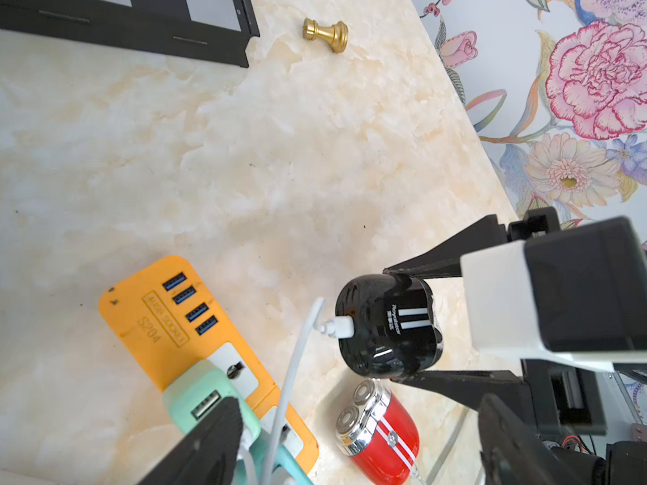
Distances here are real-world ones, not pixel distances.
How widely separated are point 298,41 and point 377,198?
0.181m

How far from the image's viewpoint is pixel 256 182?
27.1cm

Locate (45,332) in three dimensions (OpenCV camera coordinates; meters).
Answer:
(-0.153, 0.047, 0.190)

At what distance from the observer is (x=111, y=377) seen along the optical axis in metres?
0.197

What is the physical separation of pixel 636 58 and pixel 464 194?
27.5cm

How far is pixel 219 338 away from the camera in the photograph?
199 mm

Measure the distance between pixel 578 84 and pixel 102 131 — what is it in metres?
0.580

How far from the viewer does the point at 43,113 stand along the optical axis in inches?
8.50

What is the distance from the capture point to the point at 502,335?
2.98 inches

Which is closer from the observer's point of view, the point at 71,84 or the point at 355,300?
the point at 355,300

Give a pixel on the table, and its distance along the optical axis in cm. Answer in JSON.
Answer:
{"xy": [169, 144], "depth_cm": 24.6}

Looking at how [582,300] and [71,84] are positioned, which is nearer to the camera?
[582,300]

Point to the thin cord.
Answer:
(294, 366)

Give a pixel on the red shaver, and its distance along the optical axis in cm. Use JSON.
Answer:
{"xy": [378, 441], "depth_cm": 22.1}

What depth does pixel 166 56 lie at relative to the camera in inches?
10.30

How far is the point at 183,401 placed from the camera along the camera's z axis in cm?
14.2

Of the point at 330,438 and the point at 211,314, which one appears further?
the point at 330,438

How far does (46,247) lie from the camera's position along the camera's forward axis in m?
0.200

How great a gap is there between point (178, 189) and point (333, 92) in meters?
0.196

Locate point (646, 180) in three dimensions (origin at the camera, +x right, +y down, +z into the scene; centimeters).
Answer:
(47.4, -8.6, 38.5)
